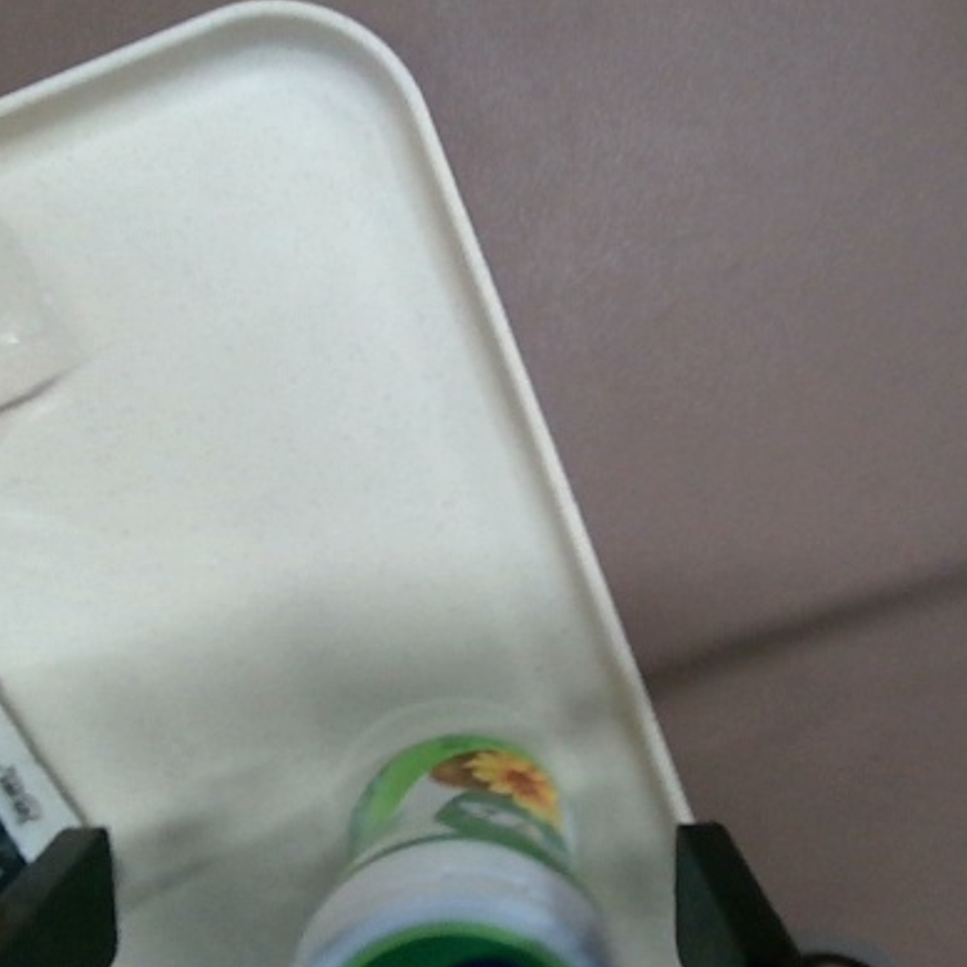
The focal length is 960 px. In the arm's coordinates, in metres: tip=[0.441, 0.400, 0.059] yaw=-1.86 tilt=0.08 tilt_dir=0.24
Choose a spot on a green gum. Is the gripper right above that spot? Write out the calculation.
Green gum: pixel (466, 955)
Going straight down, the gripper lands at: (403, 835)
Offset right in the picture ≈ 0.010 m
Offset up in the picture ≈ -0.010 m
Picture right, in the arm's axes = (cos(yaw), sin(yaw)) = (cos(-1.86), sin(-1.86)) = (-0.285, -0.958)
Picture up, in the arm's axes = (-sin(yaw), cos(yaw)) = (0.958, -0.285)
Move = offset right × picture right + offset up × picture up = 0.010 × (-0.285, -0.958) + (-0.010) × (0.958, -0.285) = (-0.012, -0.007) m
Goal = tip + move = (0.441, 0.400) + (-0.012, -0.007) = (0.429, 0.393) m
Distance to move = √((-0.012)² + (-0.007)²) = 0.014 m
Lined up (within 0.02 m)? 0.014 < 0.02, so yes
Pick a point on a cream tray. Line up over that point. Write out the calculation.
Cream tray: pixel (279, 403)
Going straight down, the gripper lands at: (403, 835)
Offset right in the picture ≈ -0.033 m
Offset up in the picture ≈ 0.074 m
Picture right, in the arm's axes = (cos(yaw), sin(yaw)) = (cos(-1.86), sin(-1.86)) = (-0.285, -0.958)
Picture up, in the arm's axes = (-sin(yaw), cos(yaw)) = (0.958, -0.285)
Move = offset right × picture right + offset up × picture up = -0.033 × (-0.285, -0.958) + 0.074 × (0.958, -0.285) = (0.080, 0.011) m
Goal = tip + move = (0.441, 0.400) + (0.080, 0.011) = (0.521, 0.411) m
Distance to move = √(0.080² + 0.011²) = 0.081 m
Lined up already (within 0.02 m)? 0.081 ≥ 0.02, so no
